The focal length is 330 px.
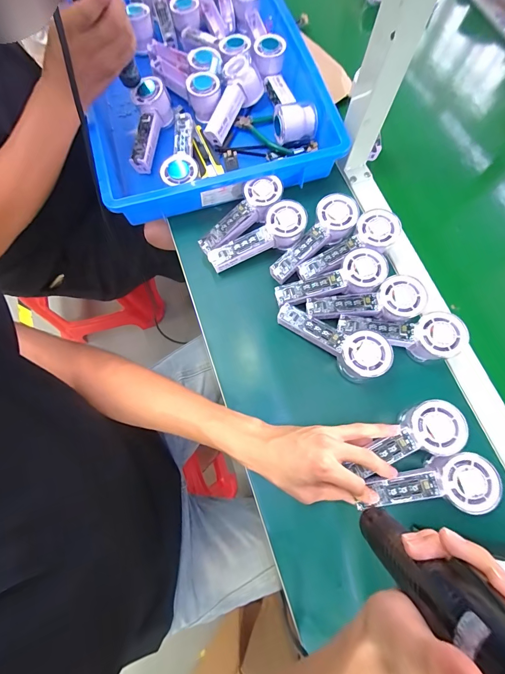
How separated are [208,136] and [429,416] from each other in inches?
20.78

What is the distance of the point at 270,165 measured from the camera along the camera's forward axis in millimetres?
457

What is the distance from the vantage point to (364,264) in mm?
433

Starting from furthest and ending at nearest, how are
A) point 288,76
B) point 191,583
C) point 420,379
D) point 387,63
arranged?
point 288,76
point 191,583
point 420,379
point 387,63

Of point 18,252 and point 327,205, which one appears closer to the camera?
point 327,205

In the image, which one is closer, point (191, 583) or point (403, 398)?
point (403, 398)

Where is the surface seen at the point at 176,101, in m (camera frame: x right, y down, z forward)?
(-0.138, -0.432, 0.569)

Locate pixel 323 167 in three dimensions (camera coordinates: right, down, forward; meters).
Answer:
(0.112, -0.267, 0.501)

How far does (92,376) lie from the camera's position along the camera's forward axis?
1.272ft

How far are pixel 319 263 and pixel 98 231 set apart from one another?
450 millimetres

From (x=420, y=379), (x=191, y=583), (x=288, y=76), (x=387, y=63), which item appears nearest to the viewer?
(x=387, y=63)

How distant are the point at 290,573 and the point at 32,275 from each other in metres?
0.693

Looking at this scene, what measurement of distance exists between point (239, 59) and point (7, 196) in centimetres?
42.4

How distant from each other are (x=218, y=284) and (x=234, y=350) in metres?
0.102

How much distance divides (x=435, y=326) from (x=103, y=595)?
44.0 cm

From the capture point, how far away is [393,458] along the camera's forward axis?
1.295 feet

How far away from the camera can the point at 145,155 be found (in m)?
0.507

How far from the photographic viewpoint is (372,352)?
0.402 meters

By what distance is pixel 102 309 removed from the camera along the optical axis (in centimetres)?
112.6

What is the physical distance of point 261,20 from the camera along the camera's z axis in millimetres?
606

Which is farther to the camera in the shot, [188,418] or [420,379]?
[420,379]

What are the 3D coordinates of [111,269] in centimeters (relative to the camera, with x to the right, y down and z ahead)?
(-32.2, -15.7, 73.8)

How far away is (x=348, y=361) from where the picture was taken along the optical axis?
0.411 m
